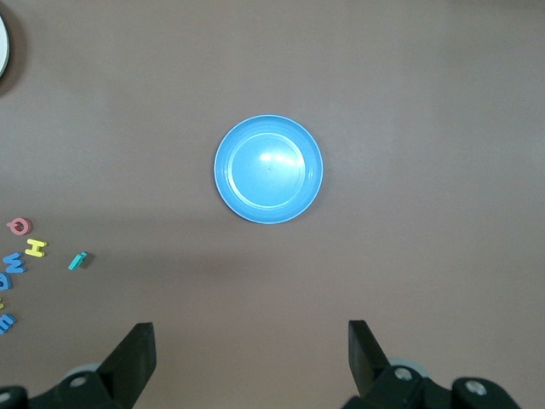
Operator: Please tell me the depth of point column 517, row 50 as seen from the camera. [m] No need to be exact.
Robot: 0.61 metres, roughly.
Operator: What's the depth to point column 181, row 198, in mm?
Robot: That's 622 millimetres.
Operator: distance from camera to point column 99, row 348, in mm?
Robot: 646 millimetres.
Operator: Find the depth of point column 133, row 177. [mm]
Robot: Around 616 millimetres.
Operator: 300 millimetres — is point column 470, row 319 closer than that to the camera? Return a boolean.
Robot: False
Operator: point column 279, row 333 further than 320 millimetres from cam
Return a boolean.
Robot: True
